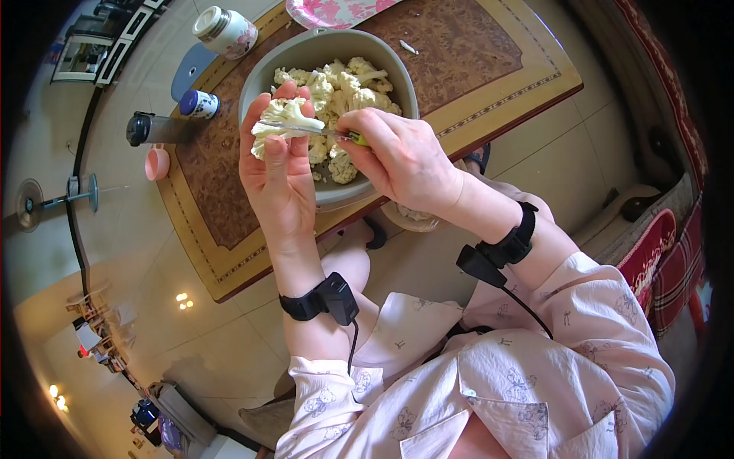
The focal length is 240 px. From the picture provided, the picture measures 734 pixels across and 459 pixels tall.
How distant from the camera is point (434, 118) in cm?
34.9

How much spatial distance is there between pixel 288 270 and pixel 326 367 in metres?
0.158

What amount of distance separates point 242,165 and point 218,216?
0.345 meters

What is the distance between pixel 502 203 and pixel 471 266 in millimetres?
80

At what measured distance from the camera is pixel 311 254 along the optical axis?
26.3 centimetres

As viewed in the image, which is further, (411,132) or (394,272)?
(394,272)

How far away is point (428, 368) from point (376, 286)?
0.575m

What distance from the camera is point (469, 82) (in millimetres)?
324

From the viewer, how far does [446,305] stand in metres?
0.420

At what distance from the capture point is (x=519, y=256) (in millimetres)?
218

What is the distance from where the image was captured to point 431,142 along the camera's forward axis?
0.183 meters

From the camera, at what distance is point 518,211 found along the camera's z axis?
21.6cm

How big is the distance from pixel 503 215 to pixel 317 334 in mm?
266

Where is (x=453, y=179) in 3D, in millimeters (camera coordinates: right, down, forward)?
(91, -47, 214)

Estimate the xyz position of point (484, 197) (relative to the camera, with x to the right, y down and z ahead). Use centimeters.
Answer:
(12.7, -3.1, 21.7)

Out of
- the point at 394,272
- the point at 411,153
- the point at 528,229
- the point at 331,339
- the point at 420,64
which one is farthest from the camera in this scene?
the point at 394,272

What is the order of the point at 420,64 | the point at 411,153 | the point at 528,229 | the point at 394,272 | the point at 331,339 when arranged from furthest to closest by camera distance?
the point at 394,272 > the point at 420,64 > the point at 331,339 > the point at 528,229 > the point at 411,153

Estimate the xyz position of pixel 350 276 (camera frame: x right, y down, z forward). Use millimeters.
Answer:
(-20, 96, 449)

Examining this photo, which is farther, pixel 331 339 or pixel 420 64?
pixel 420 64

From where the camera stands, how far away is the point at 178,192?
1.576ft

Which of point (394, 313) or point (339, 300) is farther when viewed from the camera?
point (394, 313)

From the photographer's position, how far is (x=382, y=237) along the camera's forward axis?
0.789m

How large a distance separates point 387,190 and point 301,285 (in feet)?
0.479
